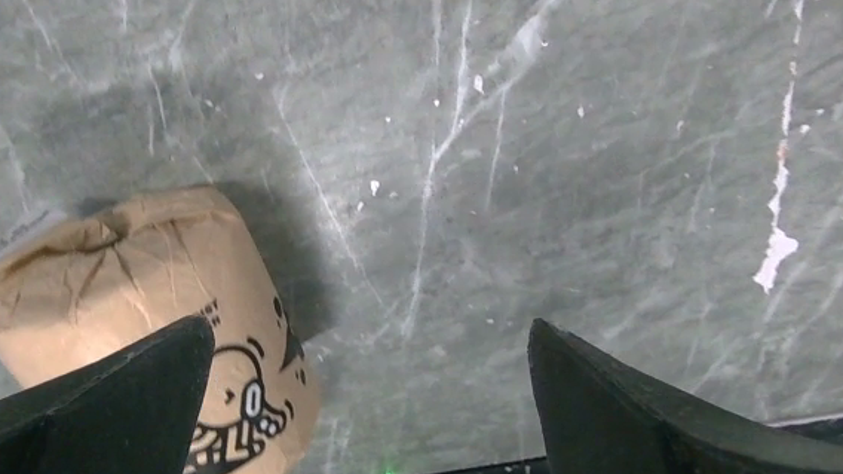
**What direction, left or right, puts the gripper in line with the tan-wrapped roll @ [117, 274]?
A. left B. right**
A

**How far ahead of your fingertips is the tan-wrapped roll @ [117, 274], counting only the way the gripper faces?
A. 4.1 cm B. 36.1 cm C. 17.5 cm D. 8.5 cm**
A

